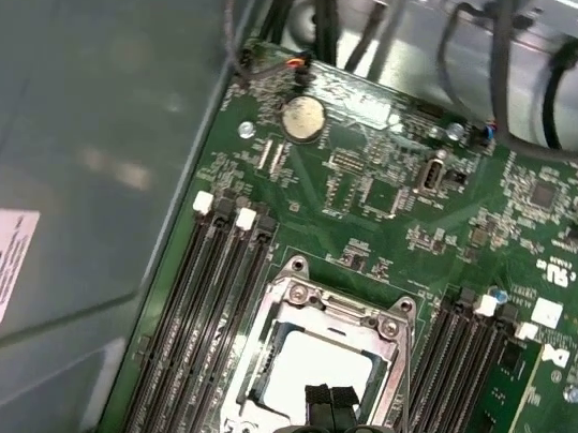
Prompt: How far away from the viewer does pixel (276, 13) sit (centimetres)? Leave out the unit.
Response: 22.4

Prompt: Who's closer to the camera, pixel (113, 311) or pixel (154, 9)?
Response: pixel (154, 9)

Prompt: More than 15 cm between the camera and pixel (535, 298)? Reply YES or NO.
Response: YES

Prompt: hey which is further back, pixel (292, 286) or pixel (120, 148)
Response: pixel (292, 286)

